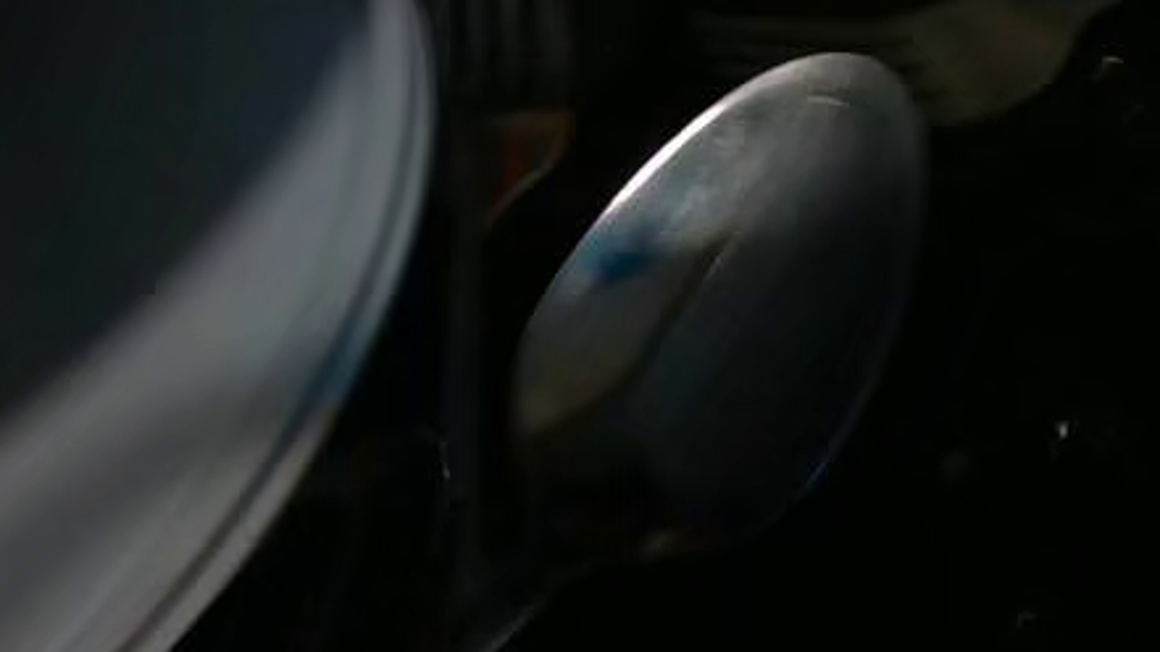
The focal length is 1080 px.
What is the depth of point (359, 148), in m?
0.146
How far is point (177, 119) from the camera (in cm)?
15.1
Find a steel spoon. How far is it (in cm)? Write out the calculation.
Pixel: (729, 306)
Edge pixels: (518, 360), (775, 520)
Size in the image = √((775 - 518)² + (520 - 360)²) = 303 px
Physical size ≈ 3.6 cm
Depth = focal length · physical size / size in the image = 1080 · 3.6 / 303 = 12.8 cm
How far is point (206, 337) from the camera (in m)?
0.130
